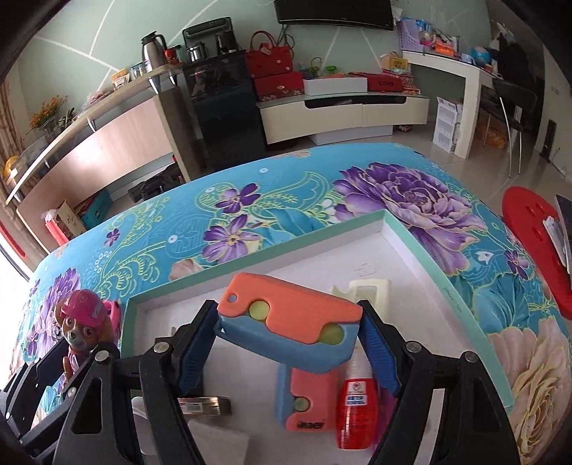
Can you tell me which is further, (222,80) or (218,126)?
(218,126)

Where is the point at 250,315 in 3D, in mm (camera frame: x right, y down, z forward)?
(-17, 33, 101)

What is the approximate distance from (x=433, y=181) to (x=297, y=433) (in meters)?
0.353

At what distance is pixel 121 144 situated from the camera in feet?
3.255

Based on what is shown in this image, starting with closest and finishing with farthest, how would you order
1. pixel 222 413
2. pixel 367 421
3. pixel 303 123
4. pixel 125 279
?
pixel 367 421, pixel 222 413, pixel 125 279, pixel 303 123

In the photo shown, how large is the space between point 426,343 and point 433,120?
2.073 meters

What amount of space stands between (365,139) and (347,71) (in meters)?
0.584

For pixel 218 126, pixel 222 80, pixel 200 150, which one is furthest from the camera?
pixel 200 150

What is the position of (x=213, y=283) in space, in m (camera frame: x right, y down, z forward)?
(-0.070, 0.036, 0.205)

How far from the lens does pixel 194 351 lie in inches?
3.04

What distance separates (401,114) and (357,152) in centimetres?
136.9

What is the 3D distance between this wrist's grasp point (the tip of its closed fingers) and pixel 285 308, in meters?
0.029

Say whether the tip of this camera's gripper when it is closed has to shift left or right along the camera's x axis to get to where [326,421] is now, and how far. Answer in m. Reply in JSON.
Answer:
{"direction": "right", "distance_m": 0.025}

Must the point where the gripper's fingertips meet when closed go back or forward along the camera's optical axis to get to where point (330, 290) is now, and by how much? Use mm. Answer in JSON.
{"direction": "forward", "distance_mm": 60}

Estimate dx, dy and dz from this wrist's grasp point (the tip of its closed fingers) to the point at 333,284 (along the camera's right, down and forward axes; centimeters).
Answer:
(4.3, -0.2, 6.5)

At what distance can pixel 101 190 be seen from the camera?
4.030ft

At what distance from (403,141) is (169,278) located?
5.531 feet

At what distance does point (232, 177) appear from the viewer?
1.114 ft

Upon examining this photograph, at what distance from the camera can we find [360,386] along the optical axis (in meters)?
0.116

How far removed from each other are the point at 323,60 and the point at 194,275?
5.483 feet

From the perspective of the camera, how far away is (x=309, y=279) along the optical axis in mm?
202

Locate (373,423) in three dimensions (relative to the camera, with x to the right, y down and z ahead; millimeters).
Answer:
(57, 113, 97)

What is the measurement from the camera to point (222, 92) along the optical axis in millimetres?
875

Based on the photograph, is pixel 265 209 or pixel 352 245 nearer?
pixel 352 245

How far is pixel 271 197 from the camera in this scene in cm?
29.2

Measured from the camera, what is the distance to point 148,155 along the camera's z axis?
1.127 metres

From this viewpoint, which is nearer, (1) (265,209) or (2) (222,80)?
(1) (265,209)
